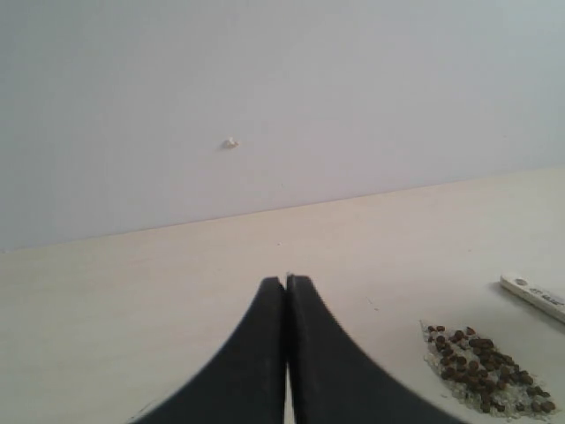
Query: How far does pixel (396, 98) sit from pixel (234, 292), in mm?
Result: 435 millimeters
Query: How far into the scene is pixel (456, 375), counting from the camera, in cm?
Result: 38.9 centimeters
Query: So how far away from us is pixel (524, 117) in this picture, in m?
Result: 0.839 meters
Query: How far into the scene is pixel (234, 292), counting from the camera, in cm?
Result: 52.3 centimeters
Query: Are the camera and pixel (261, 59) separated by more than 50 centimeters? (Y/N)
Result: Y
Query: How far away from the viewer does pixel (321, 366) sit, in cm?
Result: 7.4 centimeters
